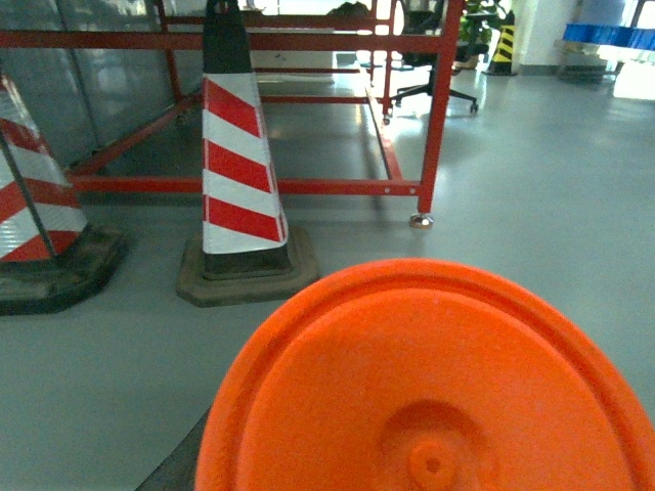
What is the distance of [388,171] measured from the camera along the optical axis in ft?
4.828

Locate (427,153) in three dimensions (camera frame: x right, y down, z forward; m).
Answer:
(0.284, -0.311, 1.269)

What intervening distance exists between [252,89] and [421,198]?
66.8cm

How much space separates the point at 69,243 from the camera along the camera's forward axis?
1.065 m

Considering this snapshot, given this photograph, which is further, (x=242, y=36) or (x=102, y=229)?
(x=102, y=229)

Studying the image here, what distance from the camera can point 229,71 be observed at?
34.72 inches

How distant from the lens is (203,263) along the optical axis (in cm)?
113.2

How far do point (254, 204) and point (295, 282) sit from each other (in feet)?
0.743

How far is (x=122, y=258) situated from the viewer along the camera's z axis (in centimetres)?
120.7

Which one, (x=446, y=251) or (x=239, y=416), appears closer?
(x=239, y=416)

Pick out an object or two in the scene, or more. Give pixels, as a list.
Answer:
- large orange disc (430, 389)

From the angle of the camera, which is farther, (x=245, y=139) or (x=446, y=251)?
(x=446, y=251)

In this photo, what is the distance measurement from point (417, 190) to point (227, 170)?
2.086 ft

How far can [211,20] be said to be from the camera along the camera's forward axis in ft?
2.835

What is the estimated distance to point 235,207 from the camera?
3.288 feet

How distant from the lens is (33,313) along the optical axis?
0.988m

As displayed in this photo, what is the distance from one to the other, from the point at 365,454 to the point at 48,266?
116.2cm

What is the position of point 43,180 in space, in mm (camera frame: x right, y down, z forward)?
(-707, -180, 997)
